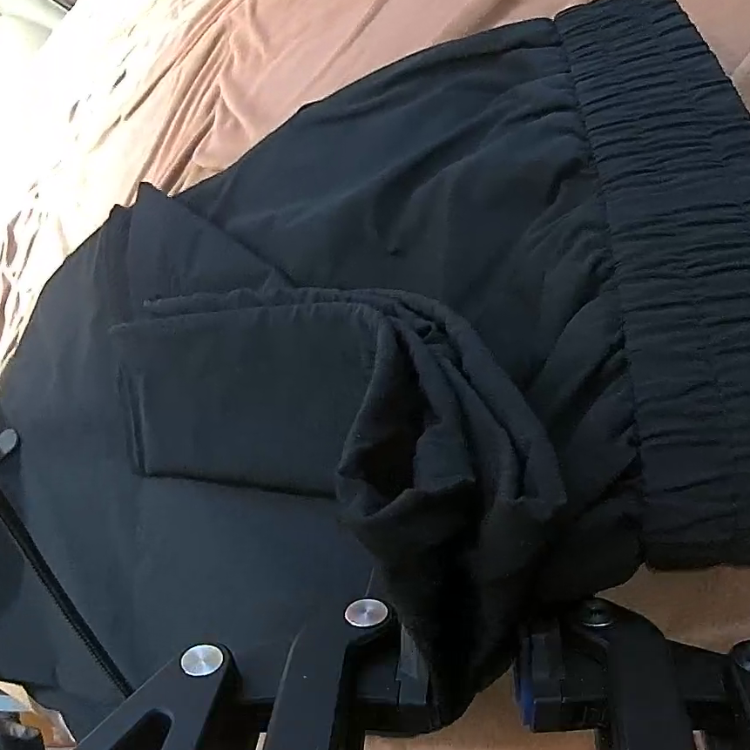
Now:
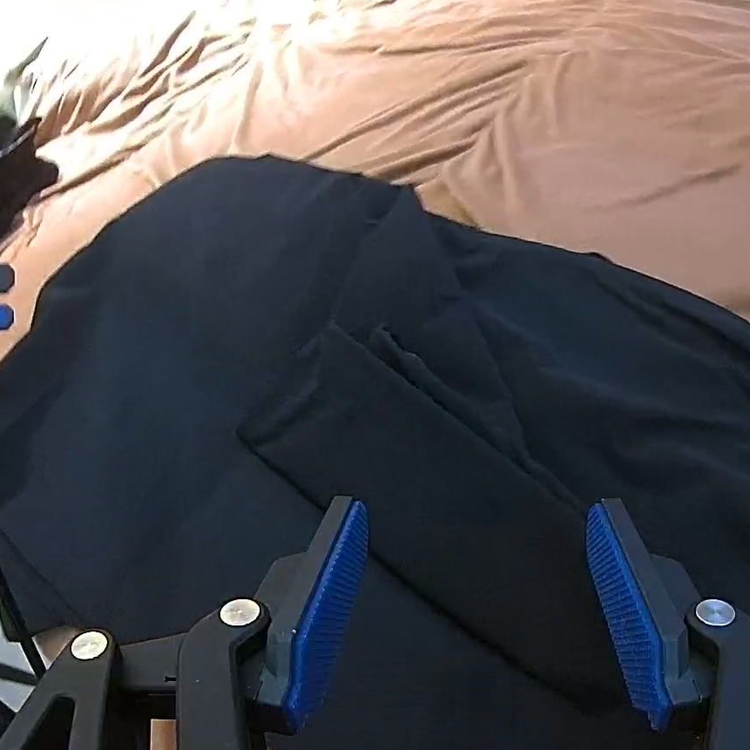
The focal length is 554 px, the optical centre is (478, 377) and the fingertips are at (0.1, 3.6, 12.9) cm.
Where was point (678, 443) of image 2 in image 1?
[433, 177]
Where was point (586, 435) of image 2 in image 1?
[355, 247]
